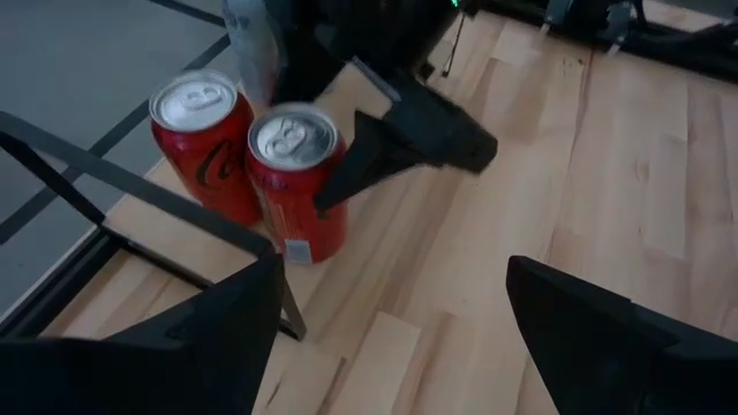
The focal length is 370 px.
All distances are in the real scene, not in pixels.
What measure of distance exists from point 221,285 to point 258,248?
3.71 inches

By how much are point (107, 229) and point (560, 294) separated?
361 mm

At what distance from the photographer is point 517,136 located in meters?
0.469

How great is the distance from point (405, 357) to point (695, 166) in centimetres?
44.0

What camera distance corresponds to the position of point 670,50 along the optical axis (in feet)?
1.834

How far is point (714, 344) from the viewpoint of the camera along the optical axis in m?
0.062

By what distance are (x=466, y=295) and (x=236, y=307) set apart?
0.313 m

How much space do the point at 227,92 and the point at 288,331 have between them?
19.6 cm

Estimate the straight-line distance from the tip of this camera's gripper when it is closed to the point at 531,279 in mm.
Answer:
34

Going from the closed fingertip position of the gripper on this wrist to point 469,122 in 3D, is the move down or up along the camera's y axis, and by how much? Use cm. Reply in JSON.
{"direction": "up", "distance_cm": 5.7}

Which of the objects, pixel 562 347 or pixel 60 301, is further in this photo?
pixel 60 301

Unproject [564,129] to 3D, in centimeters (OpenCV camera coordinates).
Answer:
(25.0, -10.6, 48.2)

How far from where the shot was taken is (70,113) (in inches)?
62.19

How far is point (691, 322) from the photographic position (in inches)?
13.94

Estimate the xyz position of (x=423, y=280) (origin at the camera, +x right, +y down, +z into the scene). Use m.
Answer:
(0.050, 0.067, 0.360)

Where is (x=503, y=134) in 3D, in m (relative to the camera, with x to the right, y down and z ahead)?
(0.166, -0.097, 0.470)

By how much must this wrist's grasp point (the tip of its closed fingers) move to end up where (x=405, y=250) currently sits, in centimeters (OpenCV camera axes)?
(2.4, 2.1, 26.6)

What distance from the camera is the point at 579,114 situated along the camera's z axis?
1.636 feet

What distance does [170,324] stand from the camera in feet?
0.201

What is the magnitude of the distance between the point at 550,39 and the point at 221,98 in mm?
554

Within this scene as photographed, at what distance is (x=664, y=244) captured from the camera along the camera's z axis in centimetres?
39.8

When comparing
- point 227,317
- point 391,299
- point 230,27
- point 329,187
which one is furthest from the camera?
point 391,299

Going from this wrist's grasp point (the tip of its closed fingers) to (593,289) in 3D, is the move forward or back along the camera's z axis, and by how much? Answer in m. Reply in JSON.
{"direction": "back", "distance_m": 0.025}

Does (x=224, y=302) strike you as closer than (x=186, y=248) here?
Yes

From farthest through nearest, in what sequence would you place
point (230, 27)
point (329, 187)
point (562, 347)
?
point (230, 27) > point (329, 187) > point (562, 347)

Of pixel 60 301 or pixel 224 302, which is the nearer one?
pixel 224 302

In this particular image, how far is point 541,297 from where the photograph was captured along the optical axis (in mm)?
94
